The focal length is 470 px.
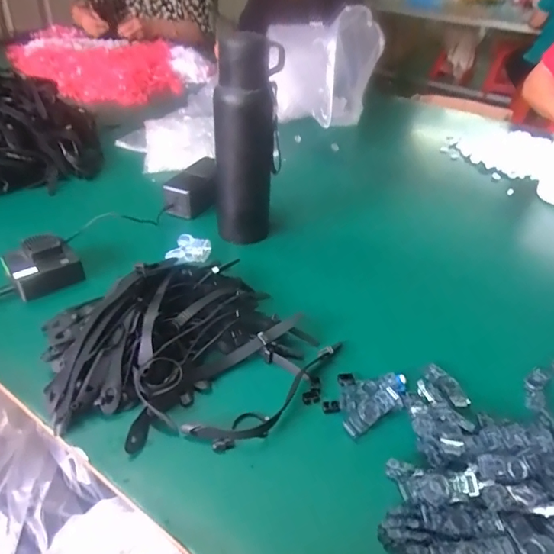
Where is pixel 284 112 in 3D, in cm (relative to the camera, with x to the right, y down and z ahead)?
(1.6, -36.7, 104.3)

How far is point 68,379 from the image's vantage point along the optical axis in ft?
1.43

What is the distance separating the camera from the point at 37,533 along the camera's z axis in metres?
0.95

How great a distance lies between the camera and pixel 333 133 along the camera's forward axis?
1.01 m

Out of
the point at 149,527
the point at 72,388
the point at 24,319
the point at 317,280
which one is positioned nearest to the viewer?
the point at 72,388

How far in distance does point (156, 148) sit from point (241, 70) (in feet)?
1.36

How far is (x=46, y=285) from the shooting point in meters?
0.59

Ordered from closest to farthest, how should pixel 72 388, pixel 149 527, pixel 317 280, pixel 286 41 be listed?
1. pixel 72 388
2. pixel 317 280
3. pixel 149 527
4. pixel 286 41

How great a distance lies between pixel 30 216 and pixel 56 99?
11.29 inches

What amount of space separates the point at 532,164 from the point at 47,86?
3.137ft

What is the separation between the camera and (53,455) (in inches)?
40.09

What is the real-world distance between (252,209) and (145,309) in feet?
0.81

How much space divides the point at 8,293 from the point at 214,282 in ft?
0.83

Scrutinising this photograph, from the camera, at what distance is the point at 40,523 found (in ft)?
3.15

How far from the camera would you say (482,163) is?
96.6 centimetres

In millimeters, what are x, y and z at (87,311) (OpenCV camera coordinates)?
(-202, 37, 498)

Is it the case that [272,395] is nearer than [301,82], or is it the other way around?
[272,395]

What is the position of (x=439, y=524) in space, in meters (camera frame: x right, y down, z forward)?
(0.122, 0.187, 0.352)

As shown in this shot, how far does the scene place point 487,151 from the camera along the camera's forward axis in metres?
1.00

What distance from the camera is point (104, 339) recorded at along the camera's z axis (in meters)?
0.46

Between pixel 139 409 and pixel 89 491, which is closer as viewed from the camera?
pixel 139 409

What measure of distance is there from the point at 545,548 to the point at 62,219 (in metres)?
0.77

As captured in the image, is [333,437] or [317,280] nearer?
[333,437]
